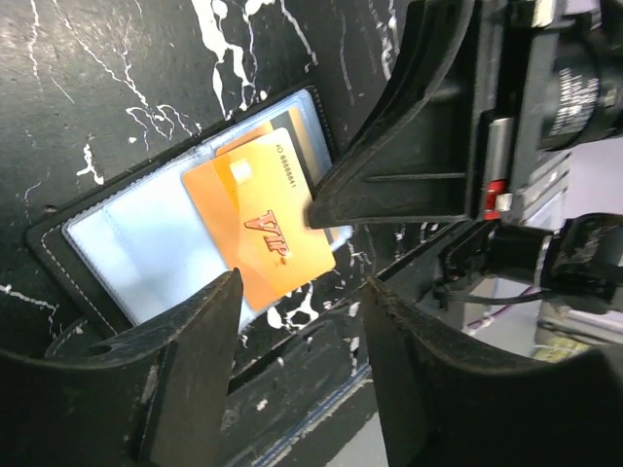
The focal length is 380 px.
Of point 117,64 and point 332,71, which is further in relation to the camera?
point 332,71

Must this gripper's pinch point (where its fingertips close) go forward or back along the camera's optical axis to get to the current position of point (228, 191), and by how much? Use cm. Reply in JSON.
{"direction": "forward", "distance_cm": 3.4}

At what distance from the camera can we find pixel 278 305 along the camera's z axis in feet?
0.76

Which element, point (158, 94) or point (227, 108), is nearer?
point (158, 94)

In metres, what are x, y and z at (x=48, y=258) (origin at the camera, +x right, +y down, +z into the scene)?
(-0.098, 0.008, 0.144)

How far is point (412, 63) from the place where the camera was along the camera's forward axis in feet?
0.59

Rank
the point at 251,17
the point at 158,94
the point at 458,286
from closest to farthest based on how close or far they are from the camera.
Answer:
the point at 158,94, the point at 251,17, the point at 458,286

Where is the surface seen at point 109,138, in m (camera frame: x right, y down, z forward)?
(-0.078, -0.039, 0.151)

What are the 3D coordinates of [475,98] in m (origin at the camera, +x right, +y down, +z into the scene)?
(0.072, -0.058, 0.159)

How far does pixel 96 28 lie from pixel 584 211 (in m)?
0.70

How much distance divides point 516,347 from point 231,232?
59.2cm

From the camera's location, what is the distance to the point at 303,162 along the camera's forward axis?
0.695ft

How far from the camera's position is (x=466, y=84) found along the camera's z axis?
16.0 cm

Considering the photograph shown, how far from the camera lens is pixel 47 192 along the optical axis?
0.460ft

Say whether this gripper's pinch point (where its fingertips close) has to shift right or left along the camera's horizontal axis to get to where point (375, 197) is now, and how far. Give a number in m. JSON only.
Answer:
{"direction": "right", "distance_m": 0.037}

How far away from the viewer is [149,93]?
0.520 ft

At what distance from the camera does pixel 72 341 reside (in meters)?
0.15

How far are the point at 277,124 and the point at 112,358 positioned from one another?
152mm

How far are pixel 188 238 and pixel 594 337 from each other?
0.72m

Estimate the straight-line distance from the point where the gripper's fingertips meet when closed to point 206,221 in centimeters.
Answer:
5.9

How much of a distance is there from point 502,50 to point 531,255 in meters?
0.28

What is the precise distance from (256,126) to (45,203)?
96 millimetres

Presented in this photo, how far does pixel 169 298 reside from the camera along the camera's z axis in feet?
0.57

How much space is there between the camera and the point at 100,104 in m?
0.15

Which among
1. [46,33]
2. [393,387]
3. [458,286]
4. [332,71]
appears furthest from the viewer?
[458,286]

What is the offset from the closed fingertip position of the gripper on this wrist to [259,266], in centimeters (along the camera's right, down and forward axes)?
(-2.2, -0.3, 5.2)

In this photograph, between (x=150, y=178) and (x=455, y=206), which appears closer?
(x=150, y=178)
